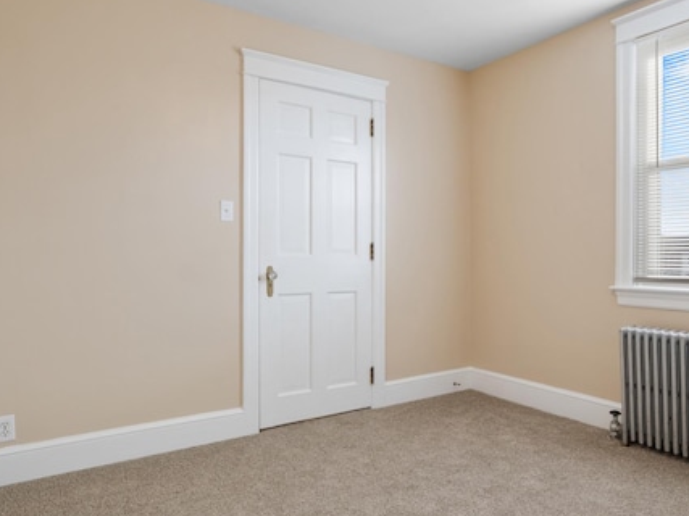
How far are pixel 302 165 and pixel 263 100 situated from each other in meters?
0.47

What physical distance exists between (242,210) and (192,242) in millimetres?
365

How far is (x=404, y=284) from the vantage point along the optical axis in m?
4.10

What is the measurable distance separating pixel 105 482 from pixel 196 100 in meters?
2.12

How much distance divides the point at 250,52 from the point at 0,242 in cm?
174

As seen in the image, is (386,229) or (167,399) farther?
(386,229)

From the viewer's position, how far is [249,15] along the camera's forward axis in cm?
346

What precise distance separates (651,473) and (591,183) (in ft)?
5.81

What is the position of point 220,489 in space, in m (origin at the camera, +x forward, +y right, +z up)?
(2.63, -0.58, -1.10)

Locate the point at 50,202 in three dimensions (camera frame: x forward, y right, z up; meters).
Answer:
(2.92, -1.48, 0.28)

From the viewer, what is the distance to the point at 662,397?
2768 mm

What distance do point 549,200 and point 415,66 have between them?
1.48m

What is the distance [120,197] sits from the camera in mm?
3089

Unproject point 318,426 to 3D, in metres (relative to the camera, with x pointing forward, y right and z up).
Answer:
(3.53, -0.16, -1.10)

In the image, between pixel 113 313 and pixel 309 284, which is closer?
pixel 113 313

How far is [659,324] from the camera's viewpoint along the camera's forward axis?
297 cm

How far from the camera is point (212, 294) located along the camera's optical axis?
3.35m

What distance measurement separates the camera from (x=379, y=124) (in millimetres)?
3962

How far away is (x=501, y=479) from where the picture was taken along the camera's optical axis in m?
2.58

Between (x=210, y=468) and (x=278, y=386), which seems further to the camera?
(x=278, y=386)

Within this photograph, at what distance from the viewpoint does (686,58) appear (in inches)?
112
